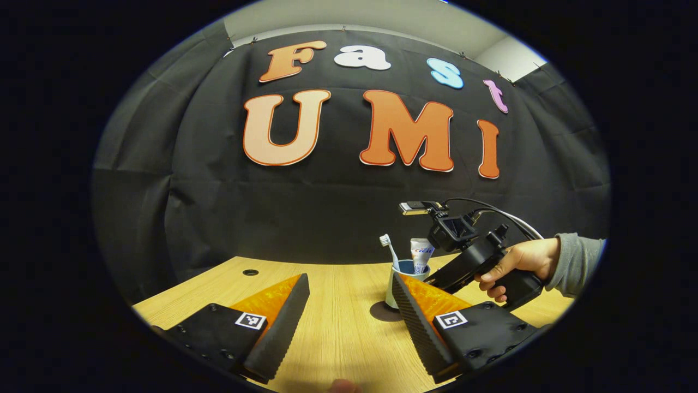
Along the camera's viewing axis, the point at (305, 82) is 495mm out.
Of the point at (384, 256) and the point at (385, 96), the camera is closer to the point at (385, 96).
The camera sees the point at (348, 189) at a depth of 577mm.
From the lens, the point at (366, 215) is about 601mm away.
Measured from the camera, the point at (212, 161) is 486mm away.
